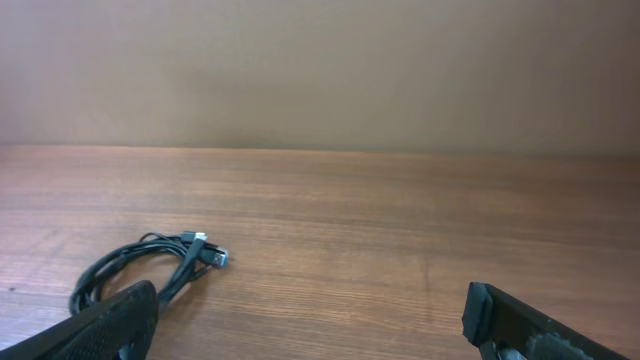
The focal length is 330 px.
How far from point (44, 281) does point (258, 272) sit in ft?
0.776

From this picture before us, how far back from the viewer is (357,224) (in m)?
0.427

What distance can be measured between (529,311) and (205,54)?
0.628 metres

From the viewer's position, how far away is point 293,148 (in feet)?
2.154

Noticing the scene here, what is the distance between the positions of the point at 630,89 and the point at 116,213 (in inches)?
32.71

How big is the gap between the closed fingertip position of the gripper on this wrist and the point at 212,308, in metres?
0.260

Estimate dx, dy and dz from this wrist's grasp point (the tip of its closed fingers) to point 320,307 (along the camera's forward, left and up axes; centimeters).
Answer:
(21.8, -0.4, -8.9)

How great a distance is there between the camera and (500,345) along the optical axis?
82 millimetres

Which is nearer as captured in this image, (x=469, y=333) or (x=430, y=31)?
(x=469, y=333)

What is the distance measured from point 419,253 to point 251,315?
0.650 feet

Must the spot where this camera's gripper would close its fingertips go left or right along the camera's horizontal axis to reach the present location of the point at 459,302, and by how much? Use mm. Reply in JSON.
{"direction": "right", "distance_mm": 139}

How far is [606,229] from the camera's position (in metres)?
0.401

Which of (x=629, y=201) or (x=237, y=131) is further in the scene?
(x=237, y=131)

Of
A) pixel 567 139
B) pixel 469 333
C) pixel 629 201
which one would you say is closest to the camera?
pixel 469 333

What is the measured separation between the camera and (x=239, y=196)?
1.632ft

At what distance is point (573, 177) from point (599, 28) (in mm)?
230

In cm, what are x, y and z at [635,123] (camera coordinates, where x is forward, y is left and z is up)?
(55.2, -54.7, 9.6)

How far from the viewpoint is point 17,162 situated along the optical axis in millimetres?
635

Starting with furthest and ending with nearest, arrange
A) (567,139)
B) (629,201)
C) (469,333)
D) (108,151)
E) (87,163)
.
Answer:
(108,151), (87,163), (567,139), (629,201), (469,333)

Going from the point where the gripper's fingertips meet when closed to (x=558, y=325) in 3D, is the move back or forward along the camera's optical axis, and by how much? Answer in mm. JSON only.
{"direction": "back", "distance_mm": 27}

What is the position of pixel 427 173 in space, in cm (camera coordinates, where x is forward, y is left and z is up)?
(54.4, -18.6, 1.0)

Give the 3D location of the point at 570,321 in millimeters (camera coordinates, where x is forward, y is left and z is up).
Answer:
(290, -230, -128)

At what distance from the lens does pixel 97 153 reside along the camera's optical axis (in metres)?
0.662

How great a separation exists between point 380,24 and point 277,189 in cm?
31.7

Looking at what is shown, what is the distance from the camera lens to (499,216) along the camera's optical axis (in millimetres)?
431

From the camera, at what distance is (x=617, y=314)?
29.5 cm
